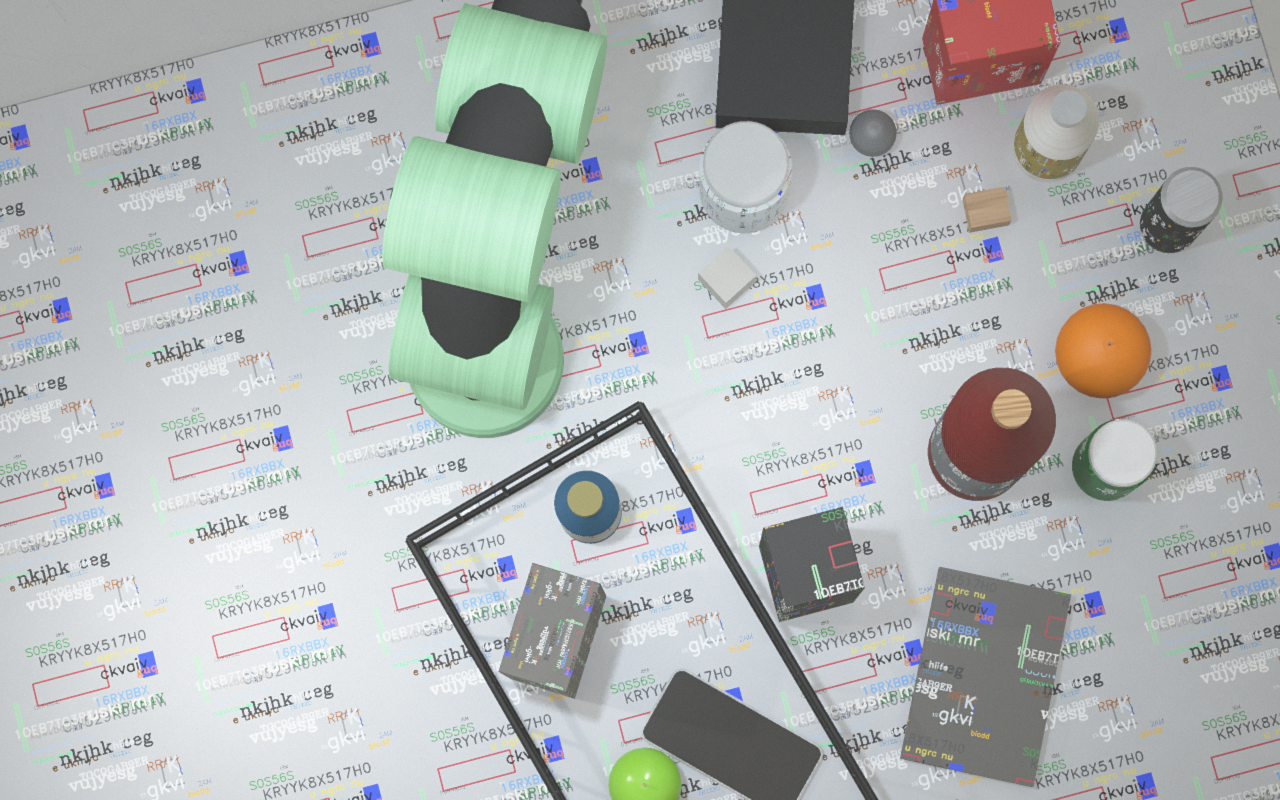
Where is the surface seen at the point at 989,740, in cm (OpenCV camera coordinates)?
(30.8, 30.0, 262.3)

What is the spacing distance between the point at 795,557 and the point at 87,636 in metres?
0.66

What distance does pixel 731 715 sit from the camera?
8.652 feet

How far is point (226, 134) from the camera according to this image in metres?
2.72

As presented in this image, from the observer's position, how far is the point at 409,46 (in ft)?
8.96

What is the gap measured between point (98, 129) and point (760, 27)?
0.61 metres

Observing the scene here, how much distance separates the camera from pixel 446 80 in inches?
93.29

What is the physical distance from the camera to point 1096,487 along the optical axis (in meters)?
2.60

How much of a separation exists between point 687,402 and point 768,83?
0.29 m

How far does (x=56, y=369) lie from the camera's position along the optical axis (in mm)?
2699

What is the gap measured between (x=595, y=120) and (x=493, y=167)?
424 millimetres

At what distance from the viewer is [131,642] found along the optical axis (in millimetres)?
2665

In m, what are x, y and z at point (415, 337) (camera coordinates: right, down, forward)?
(-0.187, -0.052, 2.478)

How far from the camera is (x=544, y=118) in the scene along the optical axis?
236.8cm
